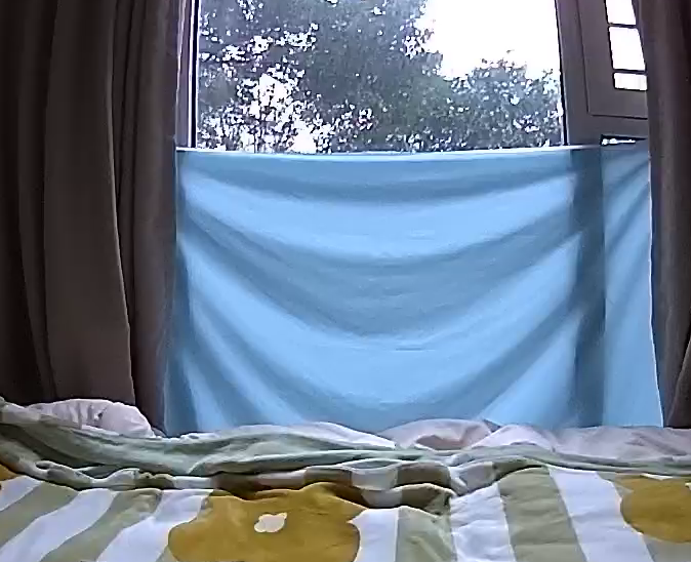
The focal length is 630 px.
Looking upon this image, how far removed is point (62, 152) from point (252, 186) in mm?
400

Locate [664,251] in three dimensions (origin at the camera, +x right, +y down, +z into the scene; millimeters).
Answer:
(586, -72, 1064)

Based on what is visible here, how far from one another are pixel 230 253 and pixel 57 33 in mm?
647

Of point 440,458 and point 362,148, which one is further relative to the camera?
point 362,148

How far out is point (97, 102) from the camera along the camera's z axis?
3.865 feet

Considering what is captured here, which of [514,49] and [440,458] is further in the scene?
[514,49]

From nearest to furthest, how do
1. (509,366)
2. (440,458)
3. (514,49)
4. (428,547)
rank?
(428,547) < (440,458) < (509,366) < (514,49)

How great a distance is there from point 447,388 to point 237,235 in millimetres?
523

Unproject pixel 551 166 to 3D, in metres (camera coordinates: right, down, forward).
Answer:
(0.409, -0.242, 1.220)

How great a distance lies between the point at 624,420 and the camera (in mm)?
1134

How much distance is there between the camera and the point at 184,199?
1.285 metres

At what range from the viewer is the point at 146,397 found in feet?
3.963

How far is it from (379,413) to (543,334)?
36.4 cm

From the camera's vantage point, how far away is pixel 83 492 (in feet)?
2.509

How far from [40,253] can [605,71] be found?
4.010 ft

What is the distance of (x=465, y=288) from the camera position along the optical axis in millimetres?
1229

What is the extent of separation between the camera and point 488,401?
1209 mm

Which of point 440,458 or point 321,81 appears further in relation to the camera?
point 321,81

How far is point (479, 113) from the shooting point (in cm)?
133.1

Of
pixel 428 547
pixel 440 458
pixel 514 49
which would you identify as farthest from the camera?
pixel 514 49

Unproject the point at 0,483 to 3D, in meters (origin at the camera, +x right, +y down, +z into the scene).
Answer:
(-0.493, 0.263, 0.760)

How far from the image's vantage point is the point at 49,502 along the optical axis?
0.728 meters

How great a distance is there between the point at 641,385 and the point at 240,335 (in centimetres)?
80.7
